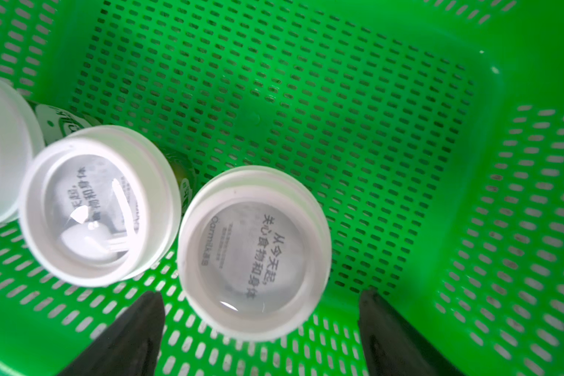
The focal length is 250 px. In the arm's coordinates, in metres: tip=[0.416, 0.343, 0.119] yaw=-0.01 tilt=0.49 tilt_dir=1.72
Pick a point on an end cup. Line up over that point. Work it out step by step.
End cup: pixel (253, 251)
Going straight down, the gripper lands at: (265, 281)
Gap right in the picture ≈ -0.006 m
Gap up in the picture ≈ 0.012 m
Picture right, in the arm's axes = (cos(yaw), sin(yaw)) = (cos(-0.01), sin(-0.01)) = (1.000, -0.010)
Picture up, in the arm's axes = (-sin(yaw), cos(yaw)) = (0.010, 1.000)
Move = gap right * picture right + gap up * picture up = -0.006 * (1.000, -0.010) + 0.012 * (0.010, 1.000) = (-0.006, 0.012) m
Goal = tip + move = (0.416, 0.343) + (-0.006, 0.012) = (0.410, 0.355) m
Distance to move = sqrt((-0.006)^2 + 0.012^2) = 0.013 m
Lined up before the move (within 0.02 m)? 0.013 < 0.02, so yes
